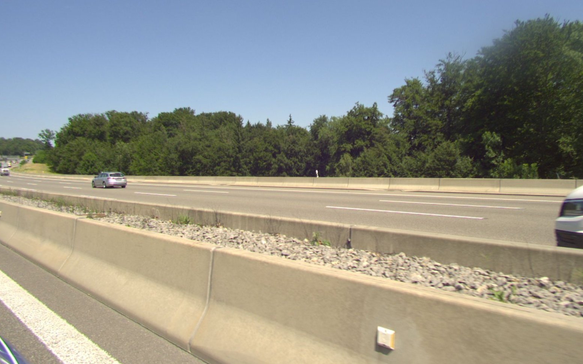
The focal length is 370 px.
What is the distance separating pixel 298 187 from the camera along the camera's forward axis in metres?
30.5

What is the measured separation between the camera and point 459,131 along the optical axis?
198ft

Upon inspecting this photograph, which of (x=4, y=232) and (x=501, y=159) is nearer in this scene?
(x=4, y=232)

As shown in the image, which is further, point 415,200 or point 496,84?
point 496,84

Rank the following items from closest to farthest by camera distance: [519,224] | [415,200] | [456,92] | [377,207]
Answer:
[519,224] < [377,207] < [415,200] < [456,92]

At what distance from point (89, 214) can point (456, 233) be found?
8114mm

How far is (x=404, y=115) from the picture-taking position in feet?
230

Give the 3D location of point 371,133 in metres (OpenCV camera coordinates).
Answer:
(14.82, -8.79, 68.50)

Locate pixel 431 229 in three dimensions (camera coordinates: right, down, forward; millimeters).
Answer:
(3366, 1111, 8910)

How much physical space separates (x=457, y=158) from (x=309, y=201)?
125 feet

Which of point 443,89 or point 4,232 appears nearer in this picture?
point 4,232

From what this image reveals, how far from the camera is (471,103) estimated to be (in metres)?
49.7

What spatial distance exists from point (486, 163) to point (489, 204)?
3634 centimetres

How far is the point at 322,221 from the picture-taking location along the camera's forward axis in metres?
10.5

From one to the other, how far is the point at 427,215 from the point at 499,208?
138 inches

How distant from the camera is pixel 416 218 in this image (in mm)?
10710

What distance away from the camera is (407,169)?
58.7 metres

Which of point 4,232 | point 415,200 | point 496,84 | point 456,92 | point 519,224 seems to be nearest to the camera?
point 4,232

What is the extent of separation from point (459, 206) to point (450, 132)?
5521 cm

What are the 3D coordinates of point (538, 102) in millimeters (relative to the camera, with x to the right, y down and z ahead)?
(30535, -9500, 44685)

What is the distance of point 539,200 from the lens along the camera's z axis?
15.8 metres

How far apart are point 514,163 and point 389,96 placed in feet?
121

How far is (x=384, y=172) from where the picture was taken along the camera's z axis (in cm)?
5914
